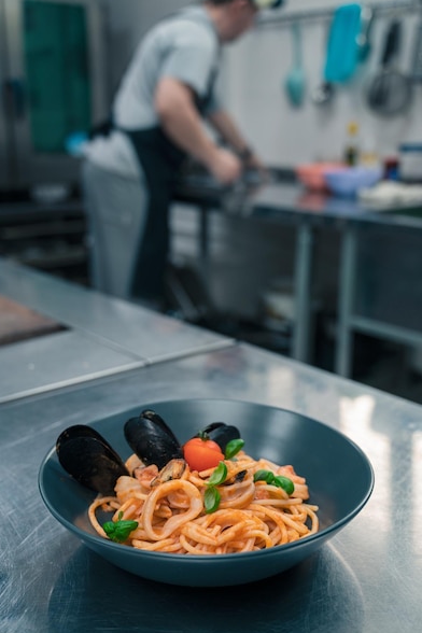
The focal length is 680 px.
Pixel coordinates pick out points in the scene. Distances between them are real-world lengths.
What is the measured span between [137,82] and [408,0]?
1334 millimetres

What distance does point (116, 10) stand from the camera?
471 cm

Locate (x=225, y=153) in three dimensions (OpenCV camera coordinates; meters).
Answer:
(0.07, -0.76, 3.18)

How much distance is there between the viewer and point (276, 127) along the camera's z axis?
403cm

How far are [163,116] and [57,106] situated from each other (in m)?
1.67

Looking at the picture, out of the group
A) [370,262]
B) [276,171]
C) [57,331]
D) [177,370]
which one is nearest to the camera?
[177,370]

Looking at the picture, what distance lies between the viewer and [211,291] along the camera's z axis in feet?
14.2

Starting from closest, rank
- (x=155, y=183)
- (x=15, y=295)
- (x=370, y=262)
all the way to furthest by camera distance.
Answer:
1. (x=15, y=295)
2. (x=370, y=262)
3. (x=155, y=183)

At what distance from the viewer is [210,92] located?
10.9 feet

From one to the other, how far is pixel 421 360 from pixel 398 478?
6.77 ft

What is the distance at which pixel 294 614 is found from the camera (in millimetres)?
656

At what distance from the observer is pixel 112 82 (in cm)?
486

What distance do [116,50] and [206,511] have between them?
462 centimetres

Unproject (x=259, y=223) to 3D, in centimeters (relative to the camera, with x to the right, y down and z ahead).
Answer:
(29, -55, 407)

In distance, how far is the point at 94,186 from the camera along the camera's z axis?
3.31 metres

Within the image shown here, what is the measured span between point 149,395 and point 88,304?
63 centimetres

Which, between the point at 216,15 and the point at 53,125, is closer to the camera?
the point at 216,15

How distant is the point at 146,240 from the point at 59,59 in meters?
1.72

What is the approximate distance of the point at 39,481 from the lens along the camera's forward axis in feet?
2.41

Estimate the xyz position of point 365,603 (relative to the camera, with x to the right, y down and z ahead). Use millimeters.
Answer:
(152, 282, 668)

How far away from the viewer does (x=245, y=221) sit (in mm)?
4141

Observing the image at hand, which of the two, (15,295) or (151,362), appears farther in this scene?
(15,295)
